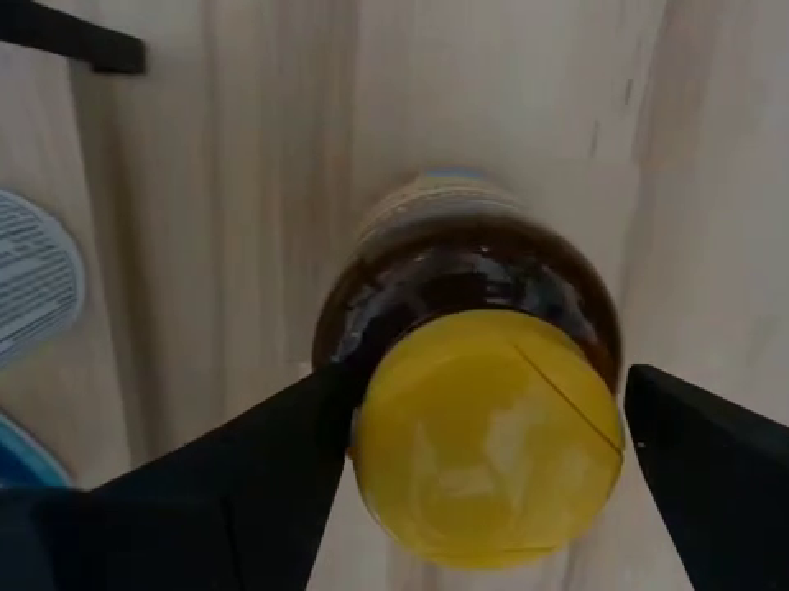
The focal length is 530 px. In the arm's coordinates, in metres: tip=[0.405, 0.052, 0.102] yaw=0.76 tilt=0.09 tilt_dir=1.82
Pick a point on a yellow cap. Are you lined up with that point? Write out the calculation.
Yellow cap: pixel (489, 430)
Spot straight below the gripper: (500, 393)
Error right in the image ≈ -0.005 m
Error up in the image ≈ 0.005 m, ignoring height (the point only appears below the landing spot because of the viewpoint)
Image right, in the arm's axes = (cos(yaw), sin(yaw)) = (cos(0.76), sin(0.76)) = (0.725, 0.689)
Image up, in the arm's axes = (-sin(yaw), cos(yaw)) = (-0.689, 0.725)
Move = error right × image right + error up × image up = -0.005 × (0.725, 0.689) + 0.005 × (-0.689, 0.725) = (-0.007, 0.000) m
Goal = tip + move = (0.405, 0.052) + (-0.007, 0.000) = (0.398, 0.052) m
Length of the move = √((-0.007)² + 0.000²) = 0.007 m
Lined up (within 0.02 m)? 0.007 < 0.02, so yes
